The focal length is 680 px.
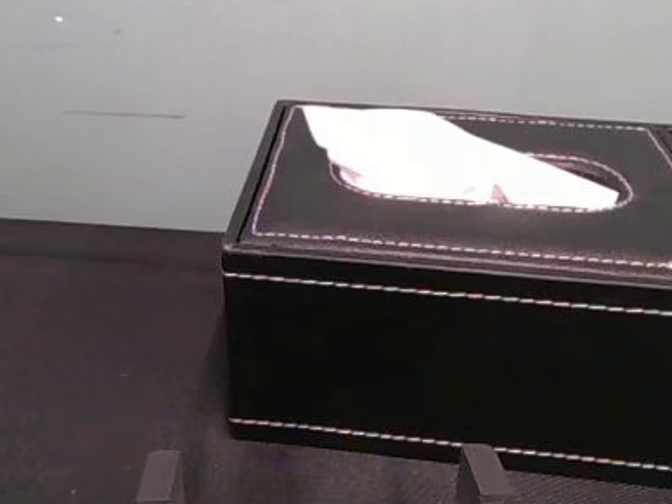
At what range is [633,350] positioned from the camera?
23.2 centimetres

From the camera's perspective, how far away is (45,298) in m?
0.341

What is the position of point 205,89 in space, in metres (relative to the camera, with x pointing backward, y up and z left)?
(-0.615, 0.148, 0.120)

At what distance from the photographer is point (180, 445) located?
0.272 m

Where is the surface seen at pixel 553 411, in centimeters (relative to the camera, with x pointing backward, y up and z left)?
(-25.2, -5.8, -7.8)

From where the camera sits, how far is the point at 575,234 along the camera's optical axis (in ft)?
0.786

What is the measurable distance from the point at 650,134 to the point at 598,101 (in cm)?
31.5

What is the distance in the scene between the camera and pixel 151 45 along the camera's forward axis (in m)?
0.596

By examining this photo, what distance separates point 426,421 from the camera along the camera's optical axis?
261mm

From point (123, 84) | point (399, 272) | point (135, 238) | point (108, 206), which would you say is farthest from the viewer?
point (108, 206)

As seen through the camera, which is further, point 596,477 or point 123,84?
point 123,84

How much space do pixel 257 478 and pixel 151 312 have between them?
0.373ft

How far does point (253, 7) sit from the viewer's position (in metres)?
0.571

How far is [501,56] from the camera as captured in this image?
0.582 metres

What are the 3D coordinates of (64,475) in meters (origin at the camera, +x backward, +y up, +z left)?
(-0.256, -0.087, 0.106)

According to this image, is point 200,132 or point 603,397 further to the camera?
point 200,132

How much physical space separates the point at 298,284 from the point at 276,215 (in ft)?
0.093

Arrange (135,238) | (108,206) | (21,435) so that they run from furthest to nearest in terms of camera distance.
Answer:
(108,206)
(135,238)
(21,435)

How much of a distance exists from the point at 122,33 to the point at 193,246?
0.302m

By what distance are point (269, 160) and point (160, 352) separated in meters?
0.109

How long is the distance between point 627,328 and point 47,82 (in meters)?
0.569

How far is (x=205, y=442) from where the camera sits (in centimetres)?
27.4
